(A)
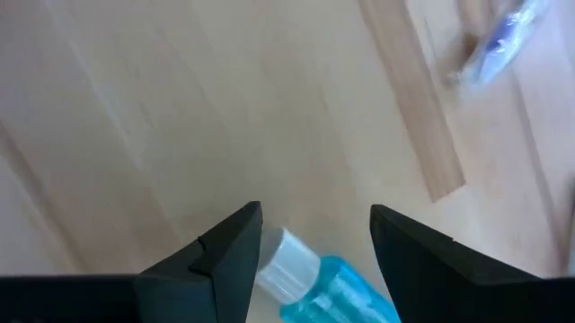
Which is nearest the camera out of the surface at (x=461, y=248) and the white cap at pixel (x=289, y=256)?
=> The nearer one is the surface at (x=461, y=248).
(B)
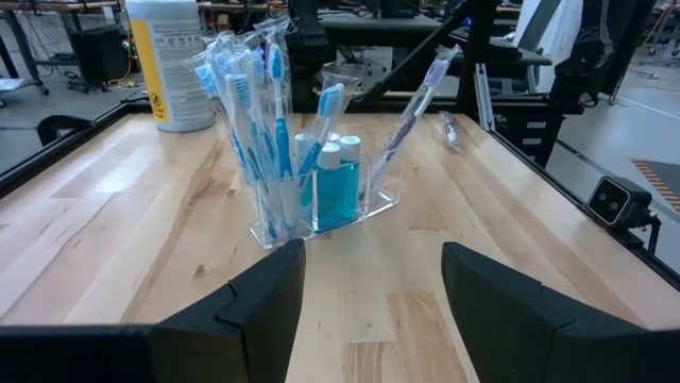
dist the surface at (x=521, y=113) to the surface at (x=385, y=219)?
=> 60.4 cm
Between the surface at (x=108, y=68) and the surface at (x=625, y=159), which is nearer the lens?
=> I'd say the surface at (x=625, y=159).
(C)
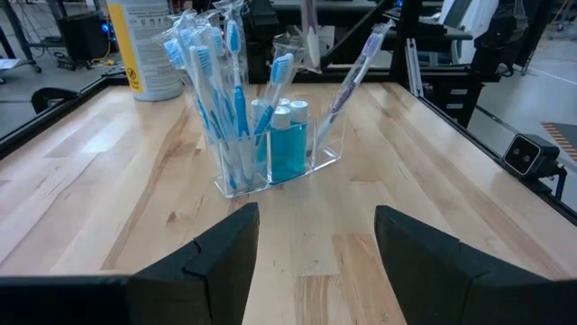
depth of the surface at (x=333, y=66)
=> Roughly 81.4 cm.
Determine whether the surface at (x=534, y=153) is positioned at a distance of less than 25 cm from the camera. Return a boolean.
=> false
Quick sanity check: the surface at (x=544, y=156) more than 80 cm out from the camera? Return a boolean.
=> false
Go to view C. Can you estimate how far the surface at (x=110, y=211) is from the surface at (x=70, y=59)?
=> I get 404.4 cm.
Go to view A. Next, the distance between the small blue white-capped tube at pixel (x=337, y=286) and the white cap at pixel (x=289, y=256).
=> That's roughly 2.2 cm.
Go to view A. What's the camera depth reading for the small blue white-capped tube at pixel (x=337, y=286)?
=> The camera is 11.5 cm from the small blue white-capped tube at pixel (x=337, y=286).
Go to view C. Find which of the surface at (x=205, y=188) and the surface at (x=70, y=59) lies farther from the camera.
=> Looks like the surface at (x=70, y=59).
